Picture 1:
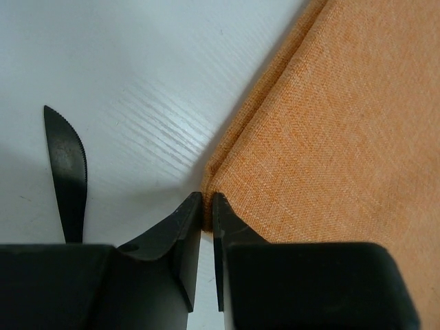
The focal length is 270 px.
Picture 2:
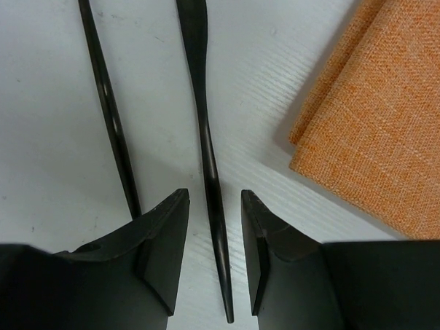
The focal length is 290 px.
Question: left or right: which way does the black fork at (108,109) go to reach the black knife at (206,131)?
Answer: Right

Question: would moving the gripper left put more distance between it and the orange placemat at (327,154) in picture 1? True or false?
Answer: True

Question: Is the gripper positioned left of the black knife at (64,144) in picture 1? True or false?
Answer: False

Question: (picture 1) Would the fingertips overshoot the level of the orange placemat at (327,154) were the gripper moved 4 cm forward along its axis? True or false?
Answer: False

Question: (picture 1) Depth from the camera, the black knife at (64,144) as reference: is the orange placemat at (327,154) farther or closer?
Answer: Farther

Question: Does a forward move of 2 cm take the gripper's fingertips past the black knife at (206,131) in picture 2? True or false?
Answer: False

